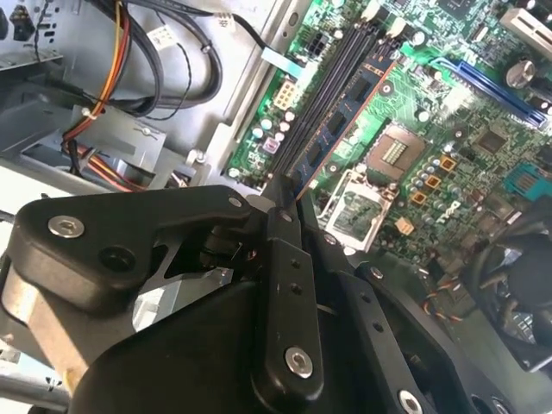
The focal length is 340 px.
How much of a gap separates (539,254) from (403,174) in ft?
0.369

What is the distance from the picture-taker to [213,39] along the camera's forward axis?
9.93 inches

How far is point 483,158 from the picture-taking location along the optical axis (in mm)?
292

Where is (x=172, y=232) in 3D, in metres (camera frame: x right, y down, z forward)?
(-0.026, 0.007, 0.088)

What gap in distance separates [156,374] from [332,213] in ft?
0.824

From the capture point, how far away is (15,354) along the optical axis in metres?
0.186

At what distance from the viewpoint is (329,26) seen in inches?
9.39

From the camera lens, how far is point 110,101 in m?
0.222

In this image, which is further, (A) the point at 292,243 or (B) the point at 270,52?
(B) the point at 270,52

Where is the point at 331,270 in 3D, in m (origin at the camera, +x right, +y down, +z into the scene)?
(0.017, 0.019, 0.101)

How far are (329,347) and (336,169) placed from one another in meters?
0.229

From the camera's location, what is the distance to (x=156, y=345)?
0.061m

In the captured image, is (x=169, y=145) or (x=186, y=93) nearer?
(x=186, y=93)

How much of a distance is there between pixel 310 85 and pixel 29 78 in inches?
7.37

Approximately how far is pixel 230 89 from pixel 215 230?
0.199 meters

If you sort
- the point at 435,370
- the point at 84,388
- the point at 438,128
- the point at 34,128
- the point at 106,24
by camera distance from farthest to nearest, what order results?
the point at 438,128
the point at 106,24
the point at 34,128
the point at 435,370
the point at 84,388

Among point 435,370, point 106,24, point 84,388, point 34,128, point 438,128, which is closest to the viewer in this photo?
point 84,388

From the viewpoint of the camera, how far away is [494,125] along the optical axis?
277 mm

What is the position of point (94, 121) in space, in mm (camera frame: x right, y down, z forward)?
(-121, -57, 226)

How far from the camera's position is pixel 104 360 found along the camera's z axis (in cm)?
5.5

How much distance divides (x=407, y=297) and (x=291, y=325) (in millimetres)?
54

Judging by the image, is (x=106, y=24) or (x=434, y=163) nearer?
(x=106, y=24)

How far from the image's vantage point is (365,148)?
285 millimetres
